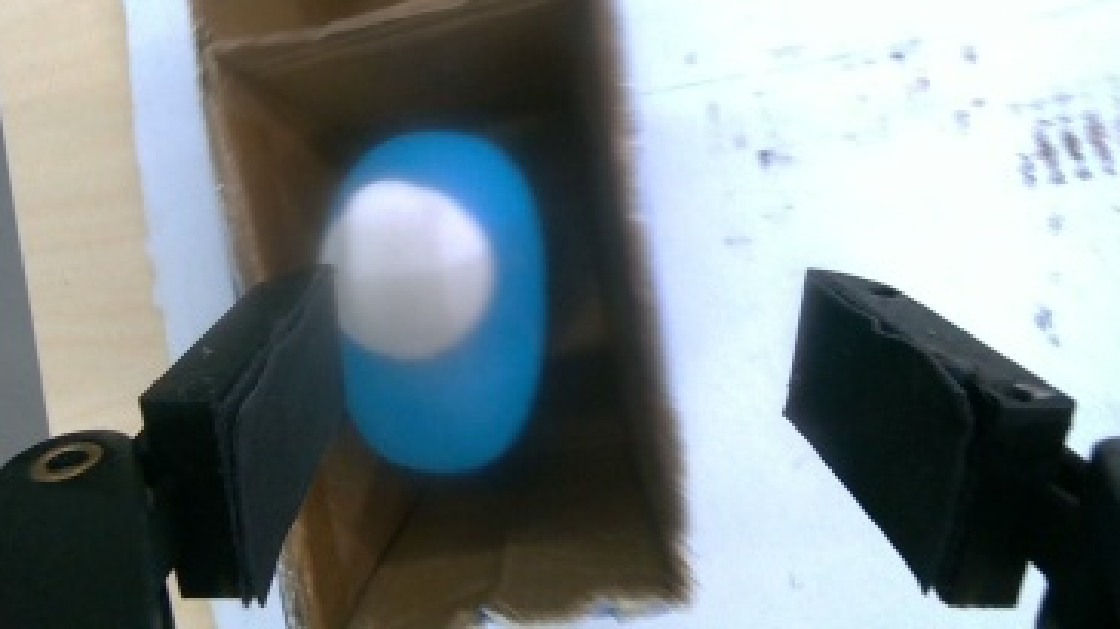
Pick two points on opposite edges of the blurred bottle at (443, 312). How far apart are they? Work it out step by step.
Actual size: about 7.9 cm
Opposite edges: (415, 132), (468, 472)
Size in pixels = sqrt((468 - 415)^2 + (472 - 132)^2) = 344 px
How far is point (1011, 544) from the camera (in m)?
0.068
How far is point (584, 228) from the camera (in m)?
0.312
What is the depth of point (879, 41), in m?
0.306
